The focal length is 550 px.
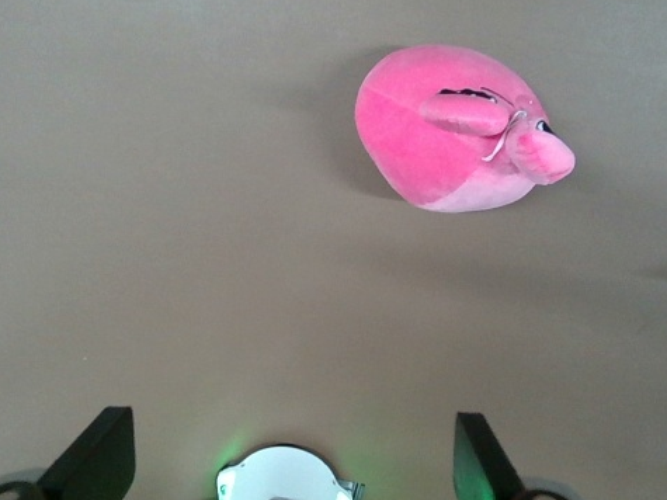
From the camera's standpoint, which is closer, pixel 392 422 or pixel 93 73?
pixel 93 73

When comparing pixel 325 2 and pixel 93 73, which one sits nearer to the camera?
pixel 325 2

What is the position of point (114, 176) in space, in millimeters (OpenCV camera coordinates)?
(-247, -83, 609)

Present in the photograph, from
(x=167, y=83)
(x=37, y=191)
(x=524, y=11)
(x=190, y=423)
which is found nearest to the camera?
(x=524, y=11)

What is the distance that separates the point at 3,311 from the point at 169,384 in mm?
226

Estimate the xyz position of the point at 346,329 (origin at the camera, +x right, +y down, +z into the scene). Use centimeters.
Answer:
(1.5, 9.5, 65.7)

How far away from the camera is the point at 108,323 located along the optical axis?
0.67 metres

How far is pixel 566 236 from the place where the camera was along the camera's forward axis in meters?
0.60

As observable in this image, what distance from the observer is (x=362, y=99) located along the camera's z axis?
49.6 centimetres

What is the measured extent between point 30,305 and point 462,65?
57.9 cm

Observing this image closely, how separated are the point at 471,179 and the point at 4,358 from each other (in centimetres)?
62.9

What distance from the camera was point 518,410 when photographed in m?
0.68

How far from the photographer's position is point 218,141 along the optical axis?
0.59 meters

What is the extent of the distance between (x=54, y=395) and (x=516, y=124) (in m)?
0.66

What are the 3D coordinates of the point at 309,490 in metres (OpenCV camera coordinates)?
(-0.030, 0.305, 0.691)

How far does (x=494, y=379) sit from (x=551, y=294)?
0.416 feet

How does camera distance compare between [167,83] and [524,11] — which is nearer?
[524,11]

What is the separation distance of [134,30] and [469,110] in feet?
1.22

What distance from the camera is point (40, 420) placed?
28.78 inches

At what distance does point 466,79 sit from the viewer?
0.44 metres

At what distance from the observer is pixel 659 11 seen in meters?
0.52

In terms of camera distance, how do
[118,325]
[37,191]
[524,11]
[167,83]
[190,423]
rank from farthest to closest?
[190,423]
[118,325]
[37,191]
[167,83]
[524,11]

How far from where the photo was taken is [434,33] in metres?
0.54
